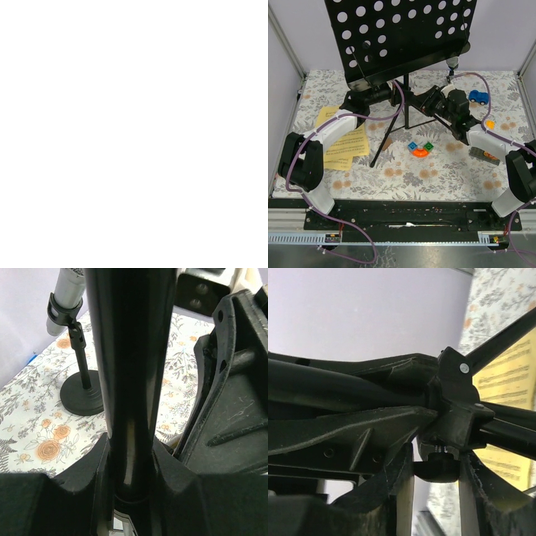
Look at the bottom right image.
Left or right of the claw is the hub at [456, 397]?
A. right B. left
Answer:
A.
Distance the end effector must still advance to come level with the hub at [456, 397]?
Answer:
2.1cm
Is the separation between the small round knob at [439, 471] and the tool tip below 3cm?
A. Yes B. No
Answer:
A.
